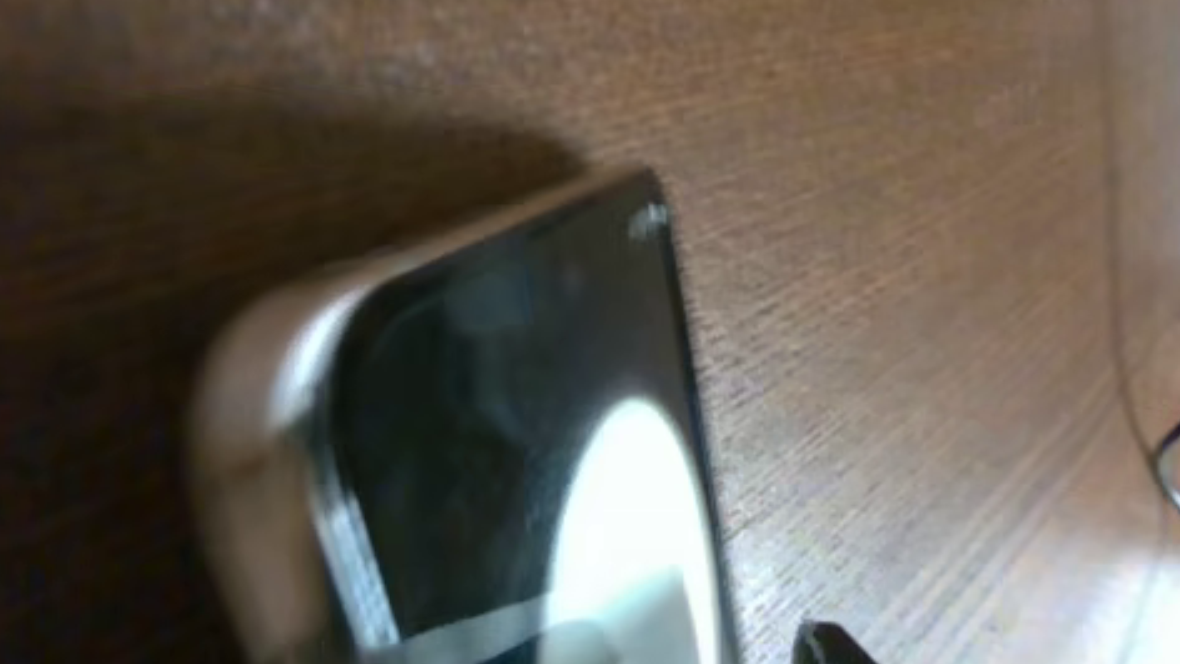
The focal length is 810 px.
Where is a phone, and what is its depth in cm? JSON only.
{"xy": [452, 475], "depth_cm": 7.1}
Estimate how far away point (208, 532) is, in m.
0.069
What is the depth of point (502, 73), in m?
0.094
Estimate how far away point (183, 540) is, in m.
0.071
